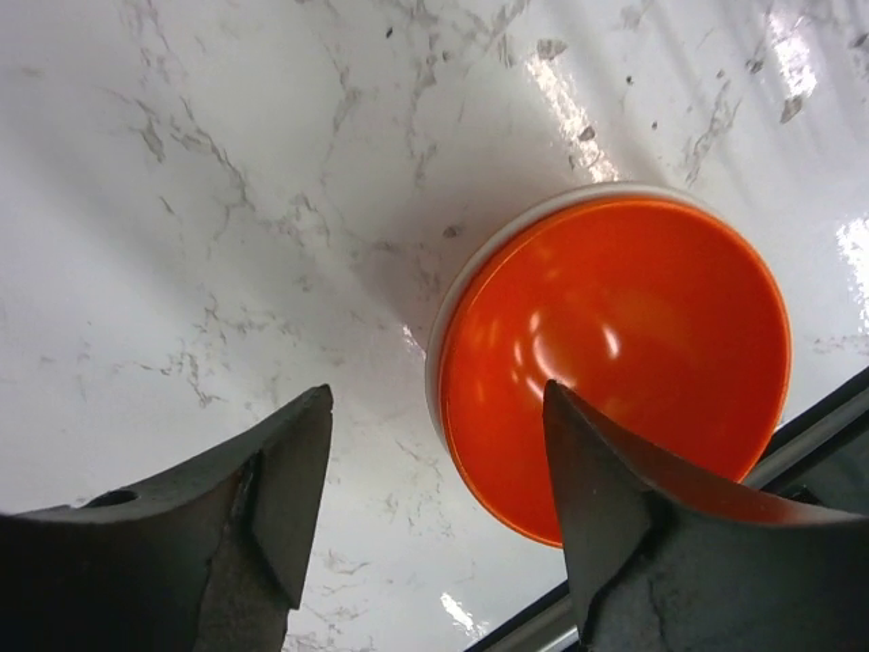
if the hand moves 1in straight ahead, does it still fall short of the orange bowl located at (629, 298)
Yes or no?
yes
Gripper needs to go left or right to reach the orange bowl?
right
